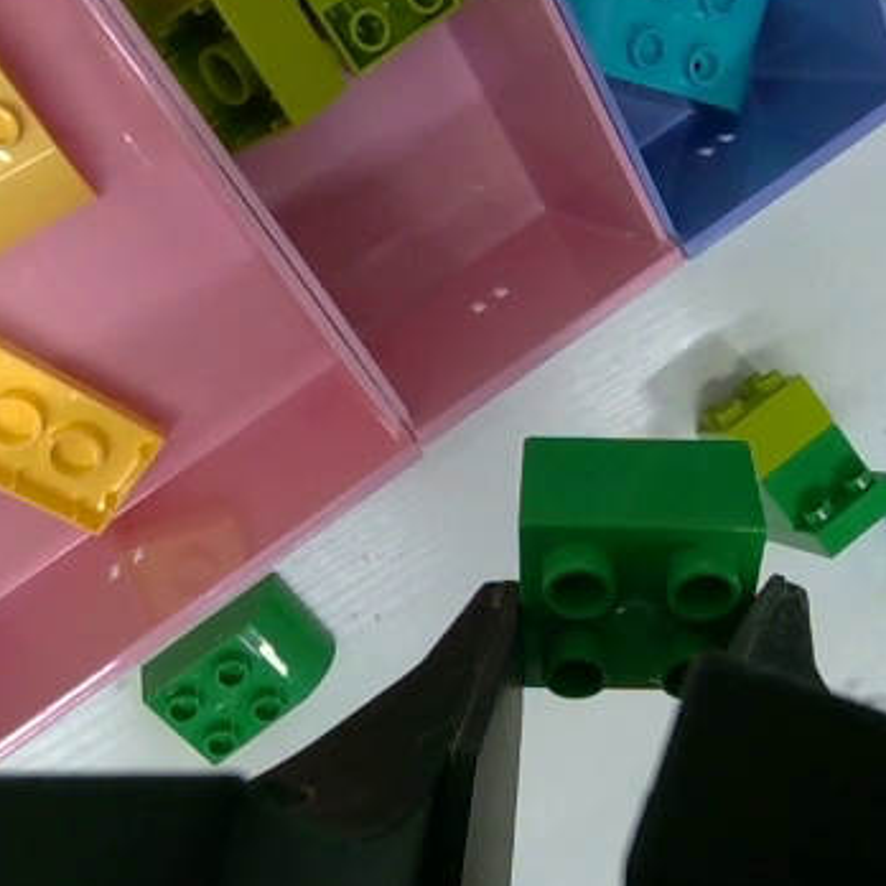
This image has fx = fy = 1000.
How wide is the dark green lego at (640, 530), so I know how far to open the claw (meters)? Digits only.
0.031
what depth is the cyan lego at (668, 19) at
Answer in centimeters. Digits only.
24.2
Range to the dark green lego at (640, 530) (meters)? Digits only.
0.127
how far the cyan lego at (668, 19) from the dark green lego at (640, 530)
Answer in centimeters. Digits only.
16.7
